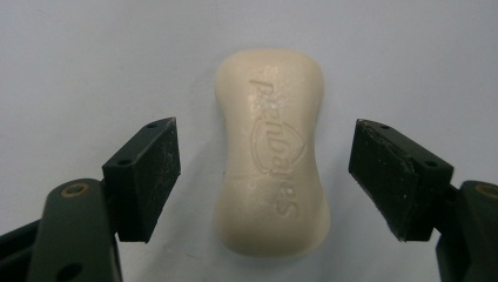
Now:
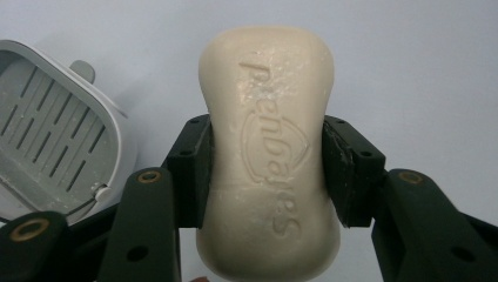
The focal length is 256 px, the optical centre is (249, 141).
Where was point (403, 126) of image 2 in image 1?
[215, 23]
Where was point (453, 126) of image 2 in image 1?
[282, 13]
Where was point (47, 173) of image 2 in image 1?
out of view
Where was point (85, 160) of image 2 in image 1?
out of view
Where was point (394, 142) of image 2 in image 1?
[204, 47]
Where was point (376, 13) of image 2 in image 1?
out of view
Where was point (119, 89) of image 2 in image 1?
out of view
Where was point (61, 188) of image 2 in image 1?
out of view
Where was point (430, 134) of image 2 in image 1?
[252, 28]
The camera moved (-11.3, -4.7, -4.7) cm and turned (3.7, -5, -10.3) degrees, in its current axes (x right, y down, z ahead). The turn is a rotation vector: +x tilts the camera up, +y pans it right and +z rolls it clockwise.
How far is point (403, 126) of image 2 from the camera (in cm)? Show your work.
In image 1: (215, 23)
Lens distortion: small
With the camera's turn undone = (215, 23) rotated by (-3.7, 5, 10.3) degrees = (257, 41)
Shift in x = 257 - 403 = -146 px
Pixels from centre = 257 - 249 = 8 px
Depth = (focal length · move right - pixels from centre · move ahead) / shift = (256 · (-11.3) - 8 · (-4.7)) / (-146) = (-2892.8 - (-37.6)) / (-146) = -2855.2 / (-146) = 19.6 cm
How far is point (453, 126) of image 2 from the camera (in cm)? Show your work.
In image 1: (282, 13)
Lens distortion: small
With the camera's turn undone = (282, 13) rotated by (-3.7, 5, 10.3) degrees = (324, 41)
Shift in x = 324 - 453 = -129 px
Pixels from centre = 324 - 249 = 75 px
Depth = (focal length · move right - pixels from centre · move ahead) / shift = (256 · (-11.3) - 75 · (-4.7)) / (-129) = (-2892.8 - (-352.5)) / (-129) = -2540.3 / (-129) = 19.7 cm
